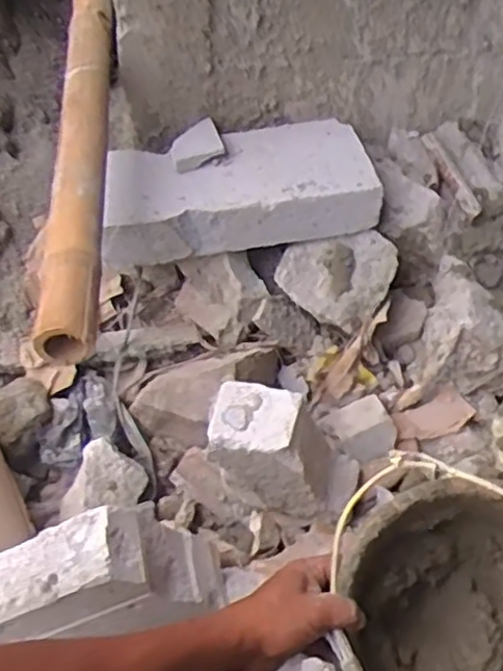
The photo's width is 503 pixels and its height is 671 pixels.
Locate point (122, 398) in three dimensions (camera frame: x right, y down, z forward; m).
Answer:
(-0.173, 0.084, 0.939)

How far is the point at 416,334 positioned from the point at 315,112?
1.186 ft

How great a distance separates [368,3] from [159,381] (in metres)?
0.56

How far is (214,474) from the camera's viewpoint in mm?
891

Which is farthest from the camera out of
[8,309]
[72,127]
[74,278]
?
[8,309]

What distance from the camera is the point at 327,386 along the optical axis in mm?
938

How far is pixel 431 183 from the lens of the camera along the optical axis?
1.05 metres

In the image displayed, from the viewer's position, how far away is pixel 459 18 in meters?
0.92

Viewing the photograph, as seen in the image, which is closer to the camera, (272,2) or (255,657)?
(255,657)

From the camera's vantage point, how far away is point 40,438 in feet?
3.02

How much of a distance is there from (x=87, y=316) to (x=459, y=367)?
519 mm

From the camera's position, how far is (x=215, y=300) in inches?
37.96

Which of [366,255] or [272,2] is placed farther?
[366,255]

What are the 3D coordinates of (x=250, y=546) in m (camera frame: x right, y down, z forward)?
(-0.001, 0.258, 0.870)

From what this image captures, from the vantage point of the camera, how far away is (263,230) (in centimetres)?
93.0

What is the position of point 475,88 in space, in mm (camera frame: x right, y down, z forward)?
(331, -364, 1014)

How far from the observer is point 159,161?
0.95 m

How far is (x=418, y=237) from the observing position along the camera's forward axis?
1.00 metres

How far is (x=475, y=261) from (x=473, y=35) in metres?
0.32

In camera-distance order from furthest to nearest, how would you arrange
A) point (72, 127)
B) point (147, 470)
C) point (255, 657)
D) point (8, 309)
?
point (8, 309) > point (147, 470) > point (72, 127) > point (255, 657)

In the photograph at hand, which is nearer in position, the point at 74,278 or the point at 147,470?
the point at 74,278

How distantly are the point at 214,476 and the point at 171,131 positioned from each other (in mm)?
500

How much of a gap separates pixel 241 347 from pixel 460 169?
421 mm
